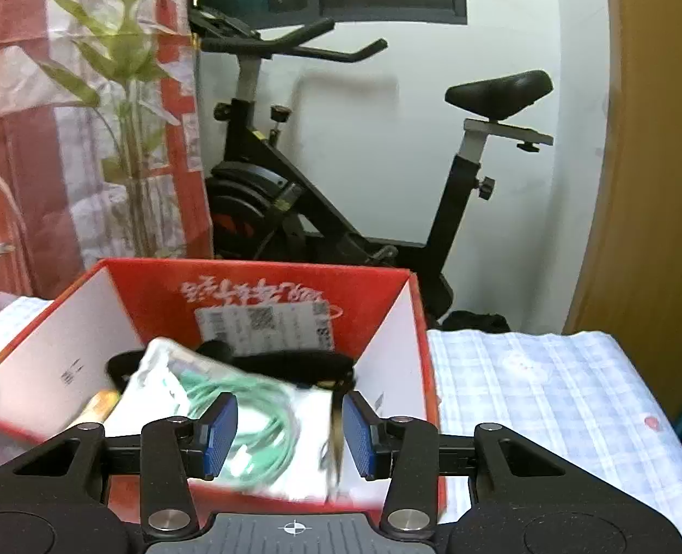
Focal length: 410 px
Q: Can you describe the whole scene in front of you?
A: An open red box with a pale interior sits in front of my gripper, holding a clear plastic bag with a coiled green cord and some dark items. To the right is a pale checked cloth, and a black exercise bike stands against a light wall behind. On the left there is a leafy plant design or plant in front of a red and white patterned covering.
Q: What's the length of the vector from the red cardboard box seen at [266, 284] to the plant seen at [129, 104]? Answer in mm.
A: 620 mm.
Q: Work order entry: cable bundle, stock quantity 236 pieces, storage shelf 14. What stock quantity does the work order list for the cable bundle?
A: The work order lists a stock quantity of 236 pieces.
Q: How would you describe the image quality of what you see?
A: Slightly soft and grainy, but well lit
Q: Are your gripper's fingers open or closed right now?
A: Open
